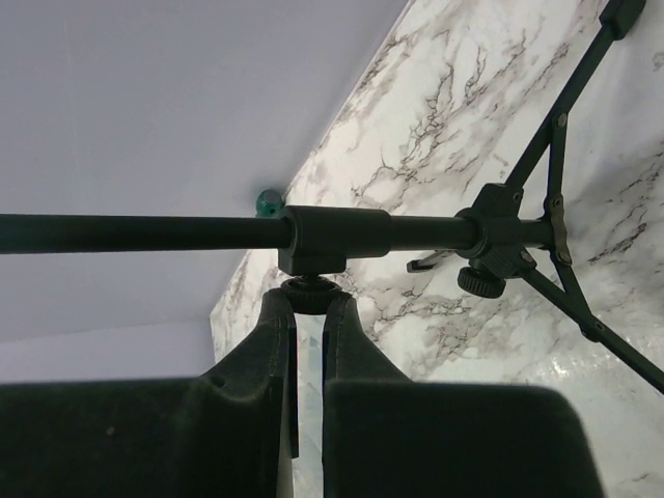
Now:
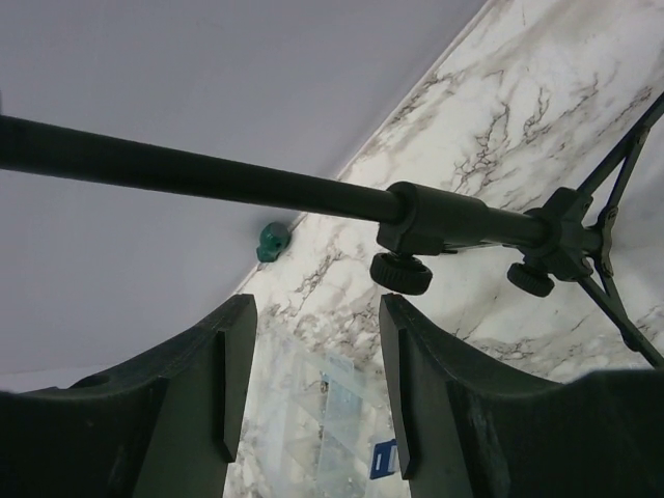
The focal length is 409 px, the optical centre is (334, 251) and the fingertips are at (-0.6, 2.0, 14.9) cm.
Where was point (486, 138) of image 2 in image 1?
[434, 100]
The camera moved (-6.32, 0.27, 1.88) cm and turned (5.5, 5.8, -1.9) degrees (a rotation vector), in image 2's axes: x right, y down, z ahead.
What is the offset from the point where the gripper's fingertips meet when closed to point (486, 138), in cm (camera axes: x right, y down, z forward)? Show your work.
Match in image 1: (434, 100)
Lens distortion: small
With the camera's turn undone = (434, 100) rotated by (-5.5, -5.8, 1.9) degrees = (393, 148)
Shift in x = 393 - 486 = -93 px
Pixels from centre = 393 - 334 = 59 px
Depth = (focal length * move right - pixels from centre * move ahead) / shift = (409 * (-6.32) - 59 * 1.88) / (-93) = (-2584.88 - 110.92) / (-93) = -2695.8 / (-93) = 29.0 cm
Right of the camera = (x - centre x) * depth / focal length = (486 - 334) * 29.0 / 409 = 10.8 cm
Down from the camera = (y - centre y) * depth / focal length = (138 - 251) * 29.0 / 409 = -8.0 cm
Offset = (right, down, depth) - fingertips = (10.8, -8.0, 29.0) - (-0.6, 2.0, 14.9) = (11.4, -10.0, 14.1) cm
Between the fingers? no
